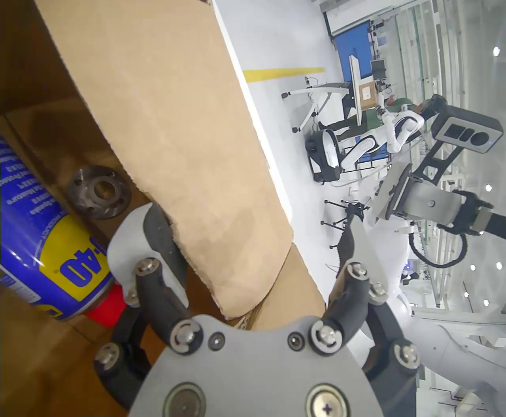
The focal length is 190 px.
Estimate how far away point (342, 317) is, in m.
0.064
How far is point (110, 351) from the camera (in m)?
0.063
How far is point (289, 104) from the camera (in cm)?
233.8
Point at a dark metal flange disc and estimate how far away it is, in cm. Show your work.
Position in the image: (99, 192)
Edge pixels: (85, 214), (114, 170)
Size in the image = sqrt((114 - 85)^2 + (214 - 170)^2) = 53 px
True size ≈ 5.3 cm
Depth = focal length * true size / size in the image = 190 * 5.3 / 53 = 19.0 cm
